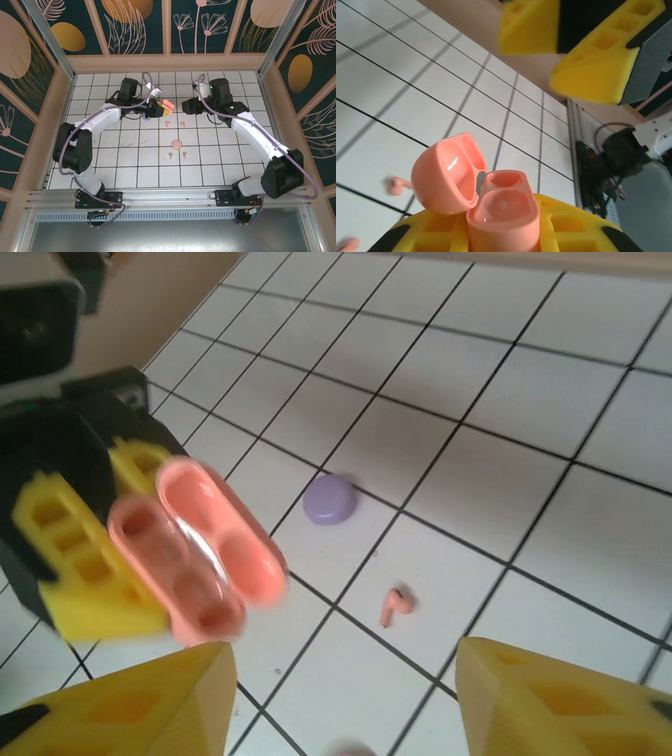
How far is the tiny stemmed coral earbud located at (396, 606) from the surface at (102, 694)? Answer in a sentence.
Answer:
The actual distance between the tiny stemmed coral earbud located at (396, 606) and the surface at (102, 694) is close to 26.6 cm.
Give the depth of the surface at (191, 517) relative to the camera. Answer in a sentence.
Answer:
From the lens, the surface at (191, 517) is about 14.7 cm away.
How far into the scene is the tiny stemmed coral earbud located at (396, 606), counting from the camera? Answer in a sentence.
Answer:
In camera coordinates, the tiny stemmed coral earbud located at (396, 606) has a depth of 31.7 cm.
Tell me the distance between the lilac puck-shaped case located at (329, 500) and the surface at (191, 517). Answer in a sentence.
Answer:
Taking depth into account, the lilac puck-shaped case located at (329, 500) and the surface at (191, 517) are 23.2 cm apart.
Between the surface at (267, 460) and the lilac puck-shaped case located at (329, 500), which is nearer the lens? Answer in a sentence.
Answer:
Between the lilac puck-shaped case located at (329, 500) and the surface at (267, 460), the one closer to the camera is the lilac puck-shaped case located at (329, 500).
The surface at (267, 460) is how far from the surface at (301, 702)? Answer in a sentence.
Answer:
The Euclidean distance from the surface at (301, 702) to the surface at (267, 460) measures 24.6 cm.
